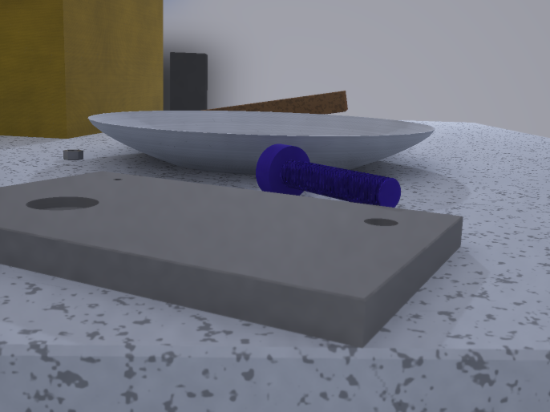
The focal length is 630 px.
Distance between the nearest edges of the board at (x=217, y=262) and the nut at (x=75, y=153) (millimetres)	145 mm
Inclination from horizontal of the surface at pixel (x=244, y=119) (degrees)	37°
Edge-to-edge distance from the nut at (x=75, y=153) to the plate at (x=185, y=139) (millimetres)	22 mm
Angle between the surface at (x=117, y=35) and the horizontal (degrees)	90°
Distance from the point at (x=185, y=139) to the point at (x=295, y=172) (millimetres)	88 mm
